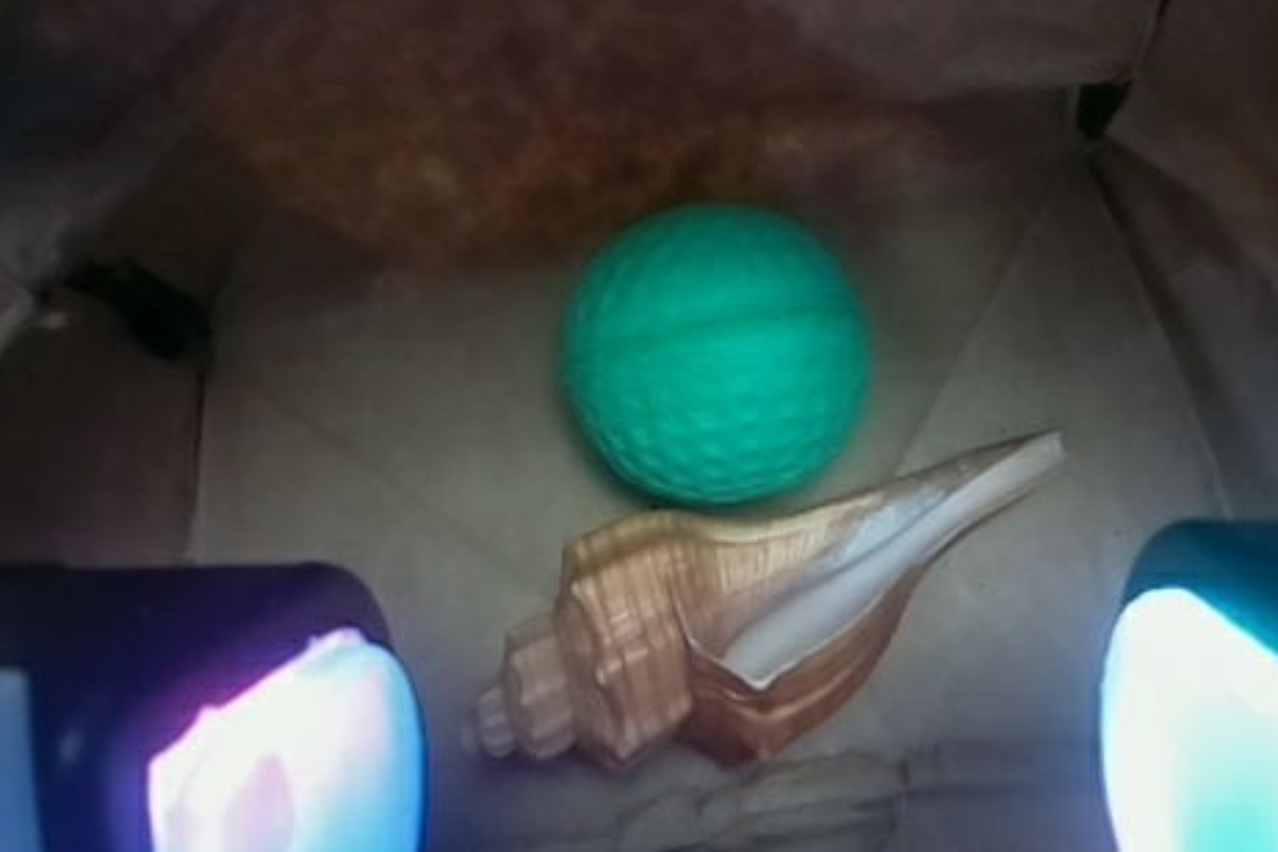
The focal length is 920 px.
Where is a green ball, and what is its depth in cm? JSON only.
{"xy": [717, 352], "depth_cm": 10.8}
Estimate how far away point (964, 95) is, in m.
0.14
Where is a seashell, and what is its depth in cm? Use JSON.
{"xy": [759, 626], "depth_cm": 10.5}
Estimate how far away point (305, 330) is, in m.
0.15
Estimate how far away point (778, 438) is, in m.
0.11
